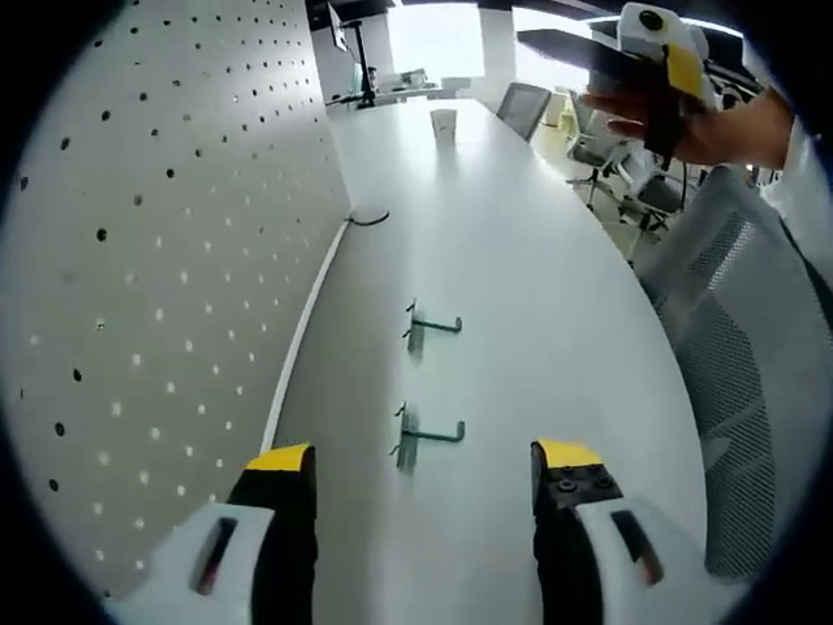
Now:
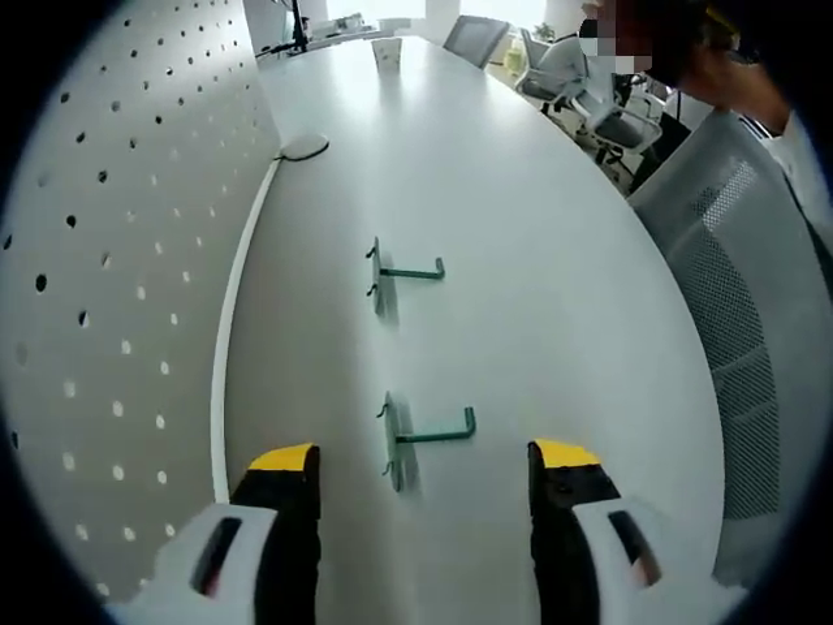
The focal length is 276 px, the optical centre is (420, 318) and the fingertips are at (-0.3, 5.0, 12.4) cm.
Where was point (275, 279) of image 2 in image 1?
[336, 318]
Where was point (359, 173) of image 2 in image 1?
[412, 240]
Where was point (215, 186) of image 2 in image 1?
[279, 232]
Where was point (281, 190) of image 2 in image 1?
[347, 250]
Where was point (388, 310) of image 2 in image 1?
[417, 350]
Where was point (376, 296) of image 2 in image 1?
[409, 338]
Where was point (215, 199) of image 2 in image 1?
[278, 245]
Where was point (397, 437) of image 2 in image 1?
[404, 430]
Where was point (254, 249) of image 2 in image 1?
[321, 297]
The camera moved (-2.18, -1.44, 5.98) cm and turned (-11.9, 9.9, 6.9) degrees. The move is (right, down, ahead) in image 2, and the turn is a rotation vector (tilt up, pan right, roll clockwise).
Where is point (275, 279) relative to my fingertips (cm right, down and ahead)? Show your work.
In image 1: (336, 318)
Lens distortion: too large to triangulate
Estimated depth ≈ 16.4 cm
Right of the camera ≈ -9.7 cm
Down from the camera ≈ -2.6 cm
From the fingertips = (right, down, depth) - fingertips = (-9.7, -2.6, 16.4) - (-0.3, 5.0, 12.4) = (-9.4, -7.6, 4.0) cm
Would the fingertips close on that exact spot? no
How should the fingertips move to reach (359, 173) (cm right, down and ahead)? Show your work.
In image 1: (412, 240)
Lens distortion: too large to triangulate
Estimated depth ≈ 21.2 cm
Right of the camera ≈ -5.3 cm
Down from the camera ≈ -12.6 cm
From the fingertips = (right, down, depth) - fingertips = (-5.3, -12.6, 21.2) - (-0.3, 5.0, 12.4) = (-5.0, -17.6, 8.8) cm
Would the fingertips close on that exact spot? no
